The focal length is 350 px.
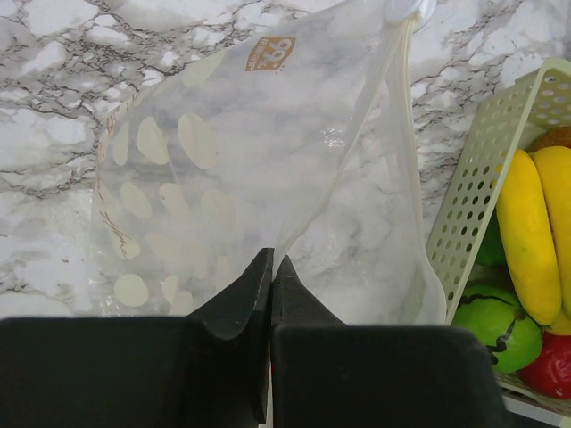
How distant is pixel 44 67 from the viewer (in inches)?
11.76

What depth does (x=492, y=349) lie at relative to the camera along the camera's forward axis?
304 millimetres

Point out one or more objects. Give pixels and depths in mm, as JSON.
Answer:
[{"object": "zip-top bag", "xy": [251, 169], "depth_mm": 330}]

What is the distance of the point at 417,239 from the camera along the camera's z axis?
36.2 cm

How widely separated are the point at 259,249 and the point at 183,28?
8.48 inches

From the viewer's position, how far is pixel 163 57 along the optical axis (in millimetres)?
315

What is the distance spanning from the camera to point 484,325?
306 mm

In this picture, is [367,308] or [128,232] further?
[367,308]

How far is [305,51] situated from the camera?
0.335 metres

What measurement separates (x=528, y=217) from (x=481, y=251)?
0.203 ft

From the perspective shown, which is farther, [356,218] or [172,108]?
[356,218]

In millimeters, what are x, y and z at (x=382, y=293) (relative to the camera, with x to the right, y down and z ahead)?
(98, 79, 363)

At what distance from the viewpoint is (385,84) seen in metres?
0.358

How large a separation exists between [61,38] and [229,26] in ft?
0.480

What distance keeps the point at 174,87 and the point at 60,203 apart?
0.145 metres

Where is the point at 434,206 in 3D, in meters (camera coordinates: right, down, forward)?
(0.156, -0.012, 0.368)

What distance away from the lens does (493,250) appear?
1.035ft
